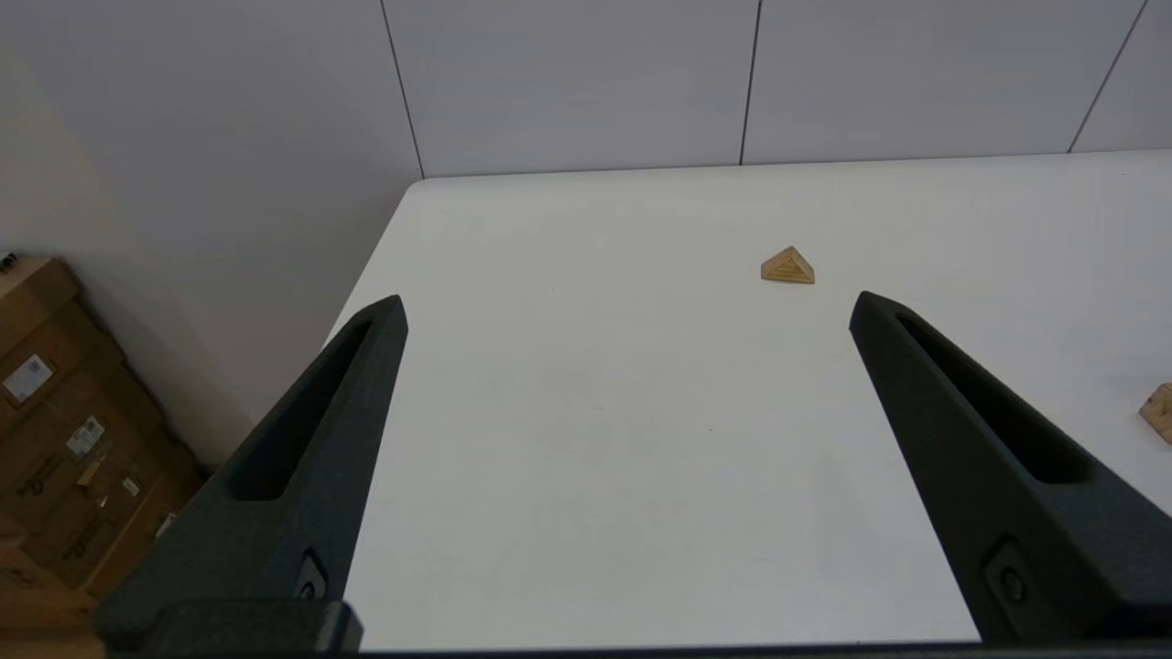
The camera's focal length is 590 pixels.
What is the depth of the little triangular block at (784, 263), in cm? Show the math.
Actual size ≈ 4.1 cm
Edges: (765, 262), (811, 265)
Size in pixels = √((811 − 765)² + (265 − 262)²) = 46 px
Depth = focal length × actual size ÷ size in pixels = 590 × 4.1 ÷ 46 = 52.6 cm
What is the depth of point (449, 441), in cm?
41.2
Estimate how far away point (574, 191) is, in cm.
68.6
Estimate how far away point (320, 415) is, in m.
0.089
